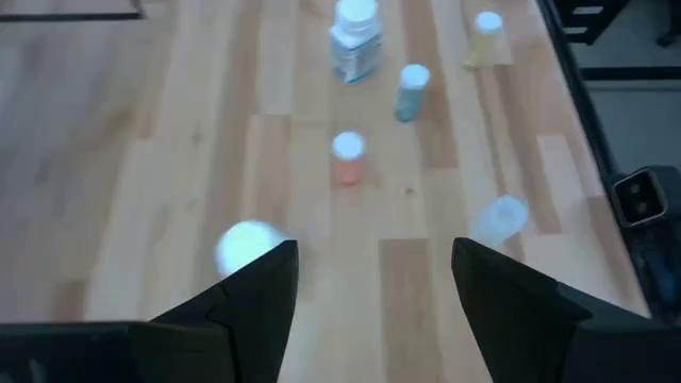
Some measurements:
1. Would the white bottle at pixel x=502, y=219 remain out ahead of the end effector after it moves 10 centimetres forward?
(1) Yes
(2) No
1
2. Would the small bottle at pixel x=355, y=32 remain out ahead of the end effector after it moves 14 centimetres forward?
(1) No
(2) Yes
2
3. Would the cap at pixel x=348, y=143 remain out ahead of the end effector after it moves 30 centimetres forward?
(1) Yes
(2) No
2
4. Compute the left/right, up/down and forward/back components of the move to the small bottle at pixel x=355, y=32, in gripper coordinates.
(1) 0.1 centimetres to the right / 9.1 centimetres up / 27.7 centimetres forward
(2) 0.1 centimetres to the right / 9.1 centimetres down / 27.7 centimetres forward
1
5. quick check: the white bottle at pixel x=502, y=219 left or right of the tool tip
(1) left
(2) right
2
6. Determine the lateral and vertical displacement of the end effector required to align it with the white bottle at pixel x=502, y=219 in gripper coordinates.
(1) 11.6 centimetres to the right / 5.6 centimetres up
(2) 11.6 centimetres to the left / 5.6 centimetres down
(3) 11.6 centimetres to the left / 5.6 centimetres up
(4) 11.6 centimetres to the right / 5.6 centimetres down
4
